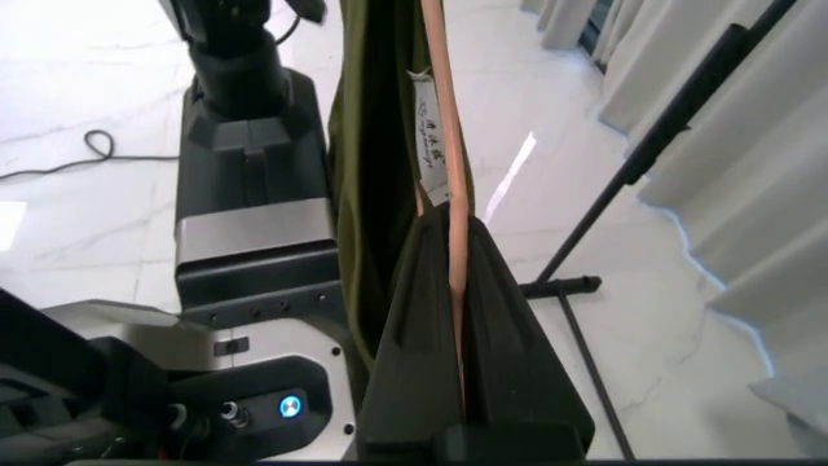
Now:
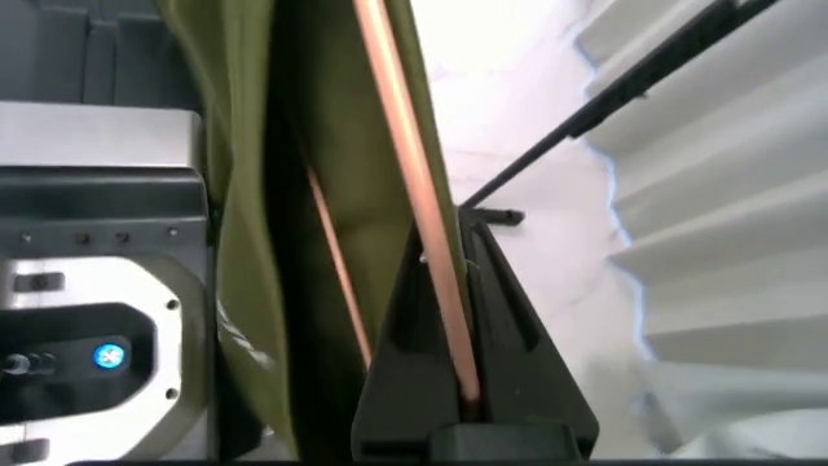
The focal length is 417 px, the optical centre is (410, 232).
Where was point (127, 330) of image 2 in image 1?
[303, 381]
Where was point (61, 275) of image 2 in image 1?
[247, 338]
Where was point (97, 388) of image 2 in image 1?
[284, 435]
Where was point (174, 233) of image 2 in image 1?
[322, 298]
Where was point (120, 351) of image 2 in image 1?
[299, 401]
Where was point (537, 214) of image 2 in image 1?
[614, 276]
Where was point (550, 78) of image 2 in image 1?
[586, 152]
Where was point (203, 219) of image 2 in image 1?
[345, 282]
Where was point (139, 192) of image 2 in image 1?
[294, 266]
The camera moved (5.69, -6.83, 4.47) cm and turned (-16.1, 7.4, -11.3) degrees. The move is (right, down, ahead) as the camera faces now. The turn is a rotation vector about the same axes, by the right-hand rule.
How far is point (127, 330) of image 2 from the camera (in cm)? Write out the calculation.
In image 1: (303, 381)
Lens distortion: small
Corrected for the turn = (303, 381) rotated by (16.1, -7.4, 11.3) degrees = (235, 234)
Shift in x = 235 - 127 = 108 px
Pixels from centre = 235 - 410 = -175 px
Depth = (focal length * move right - pixels from centre * move ahead) / shift = (417 * 5.69 - (-175) * 4.47) / 108 = (2372.73 - (-782.25)) / 108 = 3154.98 / 108 = 29.2 cm
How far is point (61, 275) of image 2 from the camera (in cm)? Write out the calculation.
In image 1: (247, 338)
Lens distortion: small
Corrected for the turn = (247, 338) rotated by (16.1, -7.4, 11.3) degrees = (178, 181)
Shift in x = 178 - 61 = 117 px
Pixels from centre = 178 - 410 = -232 px
Depth = (focal length * move right - pixels from centre * move ahead) / shift = (417 * 5.69 - (-232) * 4.47) / 117 = (2372.73 - (-1037.04)) / 117 = 3409.77 / 117 = 29.1 cm
